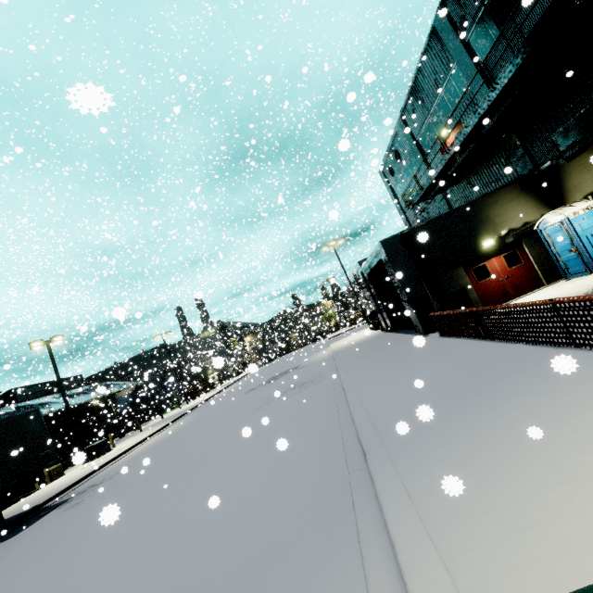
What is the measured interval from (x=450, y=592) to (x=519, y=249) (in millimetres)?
15644

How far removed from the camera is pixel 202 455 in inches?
431

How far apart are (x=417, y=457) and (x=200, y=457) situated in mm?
9035

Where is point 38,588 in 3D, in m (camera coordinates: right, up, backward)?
(-5.28, -5.98, -6.07)

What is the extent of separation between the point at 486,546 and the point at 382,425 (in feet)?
11.2

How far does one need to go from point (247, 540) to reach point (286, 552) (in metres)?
0.97

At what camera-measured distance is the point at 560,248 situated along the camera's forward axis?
496 inches

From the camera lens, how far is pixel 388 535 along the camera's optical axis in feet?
11.1

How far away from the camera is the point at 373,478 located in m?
4.21

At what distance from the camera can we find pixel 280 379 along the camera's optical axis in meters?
24.1

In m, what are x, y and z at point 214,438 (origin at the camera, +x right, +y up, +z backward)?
(-3.55, -6.16, -12.85)

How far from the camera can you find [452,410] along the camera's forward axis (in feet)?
17.3

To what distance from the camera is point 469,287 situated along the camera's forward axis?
13.8 m

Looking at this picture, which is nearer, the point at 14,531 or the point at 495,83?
the point at 495,83

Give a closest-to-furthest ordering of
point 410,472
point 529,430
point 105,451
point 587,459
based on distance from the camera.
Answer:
point 587,459
point 529,430
point 410,472
point 105,451

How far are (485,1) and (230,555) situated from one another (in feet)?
69.4

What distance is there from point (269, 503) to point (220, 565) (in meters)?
1.27

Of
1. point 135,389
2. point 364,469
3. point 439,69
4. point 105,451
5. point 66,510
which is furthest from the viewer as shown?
point 135,389

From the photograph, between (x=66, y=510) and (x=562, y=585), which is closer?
(x=562, y=585)

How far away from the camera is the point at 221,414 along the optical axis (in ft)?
61.9

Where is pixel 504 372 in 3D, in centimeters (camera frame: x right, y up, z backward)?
(417, -151, -594)

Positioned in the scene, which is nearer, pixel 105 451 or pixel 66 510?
pixel 66 510

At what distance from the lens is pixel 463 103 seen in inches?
661
